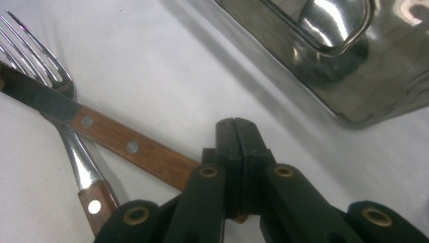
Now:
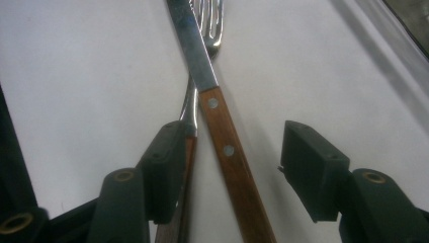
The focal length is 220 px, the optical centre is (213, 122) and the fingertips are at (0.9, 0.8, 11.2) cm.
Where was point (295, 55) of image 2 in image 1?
[158, 90]
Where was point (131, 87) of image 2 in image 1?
out of view
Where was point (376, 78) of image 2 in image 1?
[245, 98]
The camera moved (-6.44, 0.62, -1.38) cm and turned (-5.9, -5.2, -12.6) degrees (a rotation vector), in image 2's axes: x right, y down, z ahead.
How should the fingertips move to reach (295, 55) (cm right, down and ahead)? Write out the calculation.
Match in image 1: (158, 90)
Lens distortion: small
Without the rotation = (158, 90) rotated by (5.9, 5.2, 12.6) degrees = (188, 58)
Parallax in x = 188 − 295 = -107 px
Pixels from centre = 188 − 213 = -25 px
Depth = (focal length × move right − pixels from centre × move ahead) / parallax = (220 × (-6.44) − (-25) × (-1.38)) / (-107) = (-1416.8 − 34.5) / (-107) = -1451.3 / (-107) = 13.6 cm
Right of the camera = (x − centre x) × depth / focal length = (295 − 213) × 13.6 / 220 = 5.1 cm
Down from the camera = (y − centre y) × depth / focal length = (55 − 122) × 13.6 / 220 = -4.1 cm
From the fingertips = (right, down, depth) − fingertips = (5.1, -4.1, 13.6) − (0.9, 0.8, 11.2) = (4.2, -4.9, 2.4) cm
Between the fingers? no
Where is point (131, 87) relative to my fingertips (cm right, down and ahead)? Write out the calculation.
Match in image 1: out of view, so can't triangulate
Depth ≈ 14.2 cm
Right of the camera = (x − centre x) × depth / focal length = (131 − 213) × 14.2 / 220 = -5.3 cm
Down from the camera = (y − centre y) × depth / focal length = (87 − 122) × 14.2 / 220 = -2.3 cm
From the fingertips = (right, down, depth) − fingertips = (-5.3, -2.3, 14.2) − (0.9, 0.8, 11.2) = (-6.2, -3.1, 3.0) cm
Between the fingers? no
